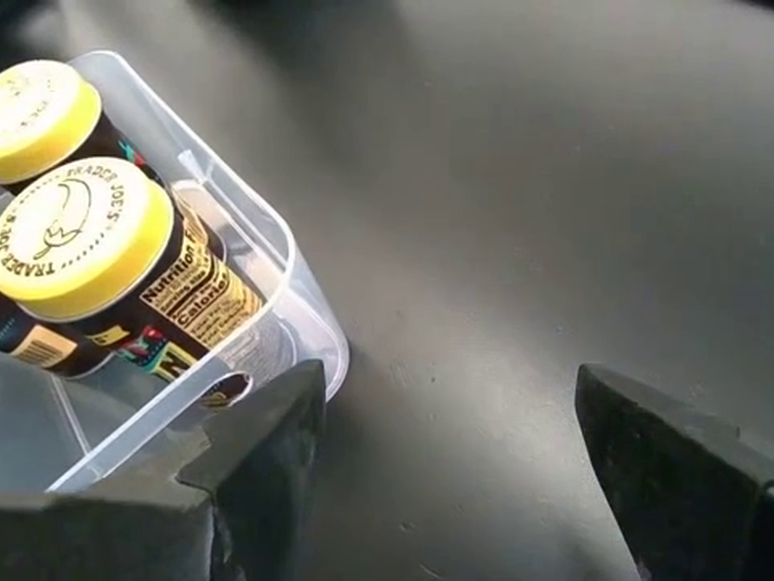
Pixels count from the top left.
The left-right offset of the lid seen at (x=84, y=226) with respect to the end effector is 9.8 cm left.
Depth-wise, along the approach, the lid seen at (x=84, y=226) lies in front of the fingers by 4.2 cm.
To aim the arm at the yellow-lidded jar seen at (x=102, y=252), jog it 9.1 cm left and 1.8 cm up.
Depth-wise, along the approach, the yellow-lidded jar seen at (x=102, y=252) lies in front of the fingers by 3.6 cm.
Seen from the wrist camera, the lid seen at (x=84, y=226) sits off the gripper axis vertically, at 2.3 cm up.
